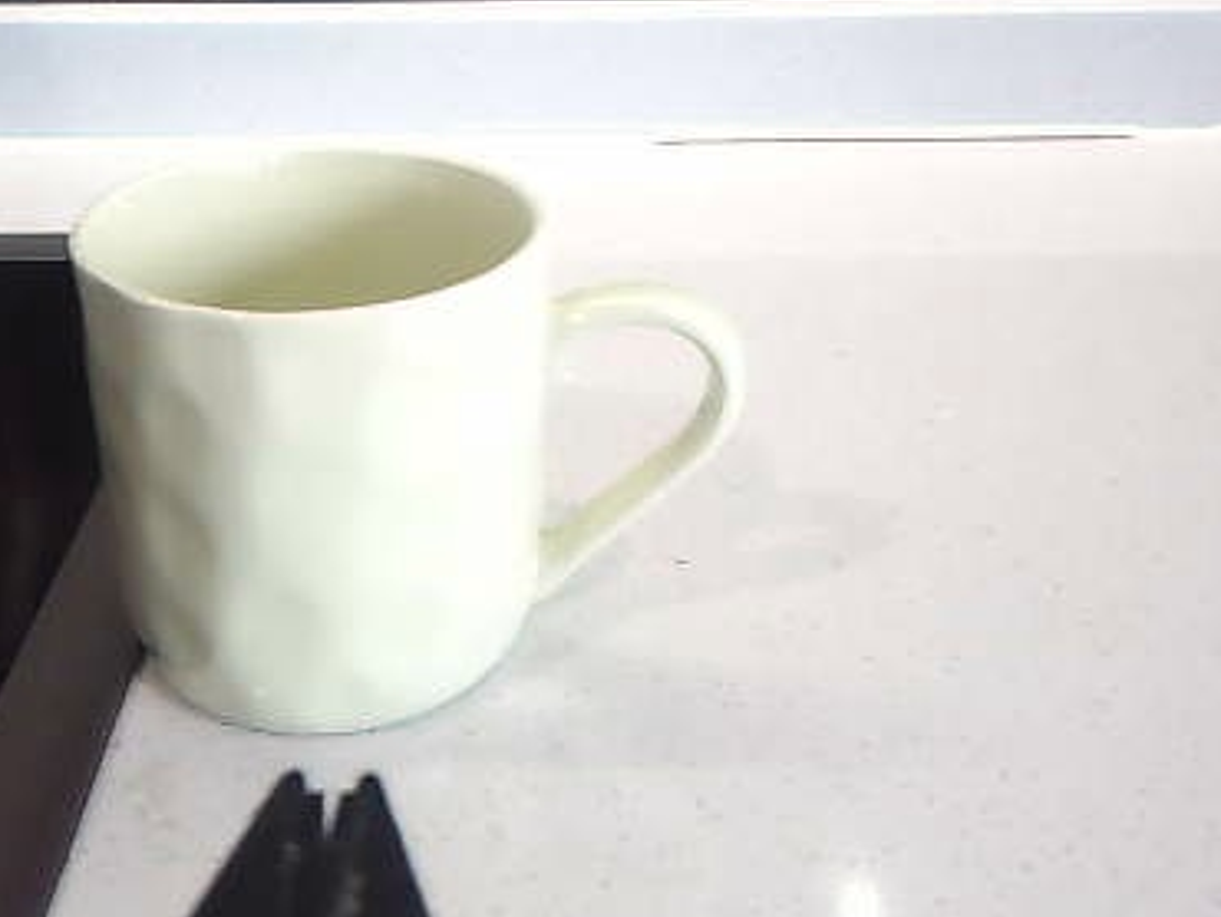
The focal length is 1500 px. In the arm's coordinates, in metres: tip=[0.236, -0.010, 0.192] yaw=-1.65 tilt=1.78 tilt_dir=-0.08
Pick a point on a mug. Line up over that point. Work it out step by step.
Mug: at (321, 328)
Going straight down, the gripper lands: below the picture
Gap right in the picture ≈ -0.020 m
Gap up in the picture ≈ 0.145 m
Picture right, in the arm's axes = (cos(yaw), sin(yaw)) = (cos(-1.65), sin(-1.65)) = (-0.079, -0.997)
Picture up, in the arm's axes = (-sin(yaw), cos(yaw)) = (0.997, -0.079)
Move = gap right × picture right + gap up × picture up = -0.020 × (-0.079, -0.997) + 0.145 × (0.997, -0.079) = (0.146, 0.008) m
New position = tip + move = (0.236, -0.010) + (0.146, 0.008) = (0.382, -0.002) m
Length of the move = √(0.146² + 0.008²) = 0.146 m
Already lined up (within 0.02 m)? 0.146 ≥ 0.02, so no
